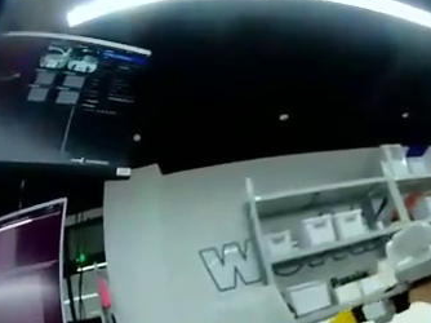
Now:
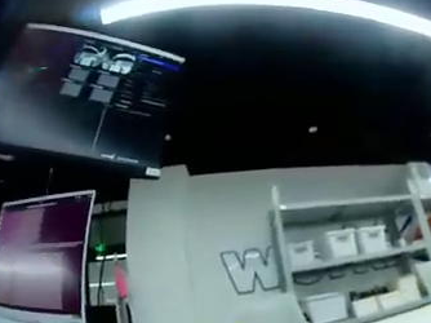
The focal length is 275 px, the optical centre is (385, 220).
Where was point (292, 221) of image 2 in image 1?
[268, 212]
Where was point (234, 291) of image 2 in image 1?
[215, 288]
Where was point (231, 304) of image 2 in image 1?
[214, 302]
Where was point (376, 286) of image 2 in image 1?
[356, 271]
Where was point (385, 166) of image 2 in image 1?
[358, 149]
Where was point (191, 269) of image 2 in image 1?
[171, 269]
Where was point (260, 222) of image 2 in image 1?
[236, 216]
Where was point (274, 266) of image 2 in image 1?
[253, 259]
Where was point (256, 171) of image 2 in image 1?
[228, 163]
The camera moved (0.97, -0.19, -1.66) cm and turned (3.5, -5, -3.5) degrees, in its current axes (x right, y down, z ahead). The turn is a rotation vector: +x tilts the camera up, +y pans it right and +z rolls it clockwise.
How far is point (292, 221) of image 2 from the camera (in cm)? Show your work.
Match in image 1: (268, 212)
Lens distortion: too large to triangulate
Estimated depth ~ 276.6 cm
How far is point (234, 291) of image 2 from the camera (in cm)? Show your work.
Match in image 1: (215, 288)
Lens distortion: too large to triangulate
Estimated depth ~ 240.2 cm
